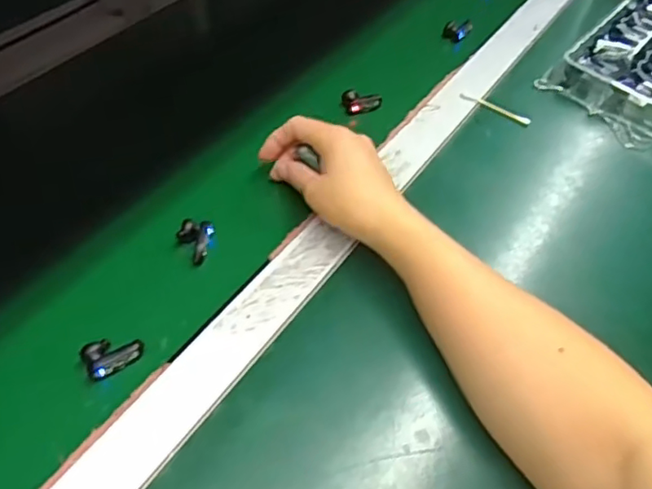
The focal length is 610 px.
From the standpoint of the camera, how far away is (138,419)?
367mm

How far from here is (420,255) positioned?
15.71 inches

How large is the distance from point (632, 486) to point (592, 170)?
0.321 metres

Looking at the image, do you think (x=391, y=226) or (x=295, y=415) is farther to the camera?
(x=391, y=226)

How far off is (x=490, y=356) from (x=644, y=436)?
0.090 meters

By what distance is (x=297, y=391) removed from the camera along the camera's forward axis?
38.1 cm

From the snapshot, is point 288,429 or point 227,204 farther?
point 227,204

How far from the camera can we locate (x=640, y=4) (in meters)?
0.662

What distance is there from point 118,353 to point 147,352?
0.021 metres

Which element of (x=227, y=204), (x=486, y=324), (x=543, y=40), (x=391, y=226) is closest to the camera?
(x=486, y=324)

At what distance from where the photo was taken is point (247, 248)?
0.455m

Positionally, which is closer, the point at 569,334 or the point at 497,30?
the point at 569,334

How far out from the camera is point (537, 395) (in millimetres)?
342

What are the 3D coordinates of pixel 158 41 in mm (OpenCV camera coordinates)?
(-345, -418, 1248)

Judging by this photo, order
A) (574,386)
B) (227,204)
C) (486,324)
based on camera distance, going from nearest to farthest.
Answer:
(574,386), (486,324), (227,204)

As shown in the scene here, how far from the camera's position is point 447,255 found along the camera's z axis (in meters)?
0.395

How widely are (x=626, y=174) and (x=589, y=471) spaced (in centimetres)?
32.2

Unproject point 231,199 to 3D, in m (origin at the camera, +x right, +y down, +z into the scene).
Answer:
(-0.075, -0.036, 0.480)

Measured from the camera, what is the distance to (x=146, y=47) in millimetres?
1245

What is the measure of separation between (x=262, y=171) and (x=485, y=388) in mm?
248

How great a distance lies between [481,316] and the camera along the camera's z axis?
37.2cm

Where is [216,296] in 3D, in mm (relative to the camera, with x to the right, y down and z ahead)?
(-78, 37, 430)

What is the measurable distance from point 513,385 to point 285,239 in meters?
0.197
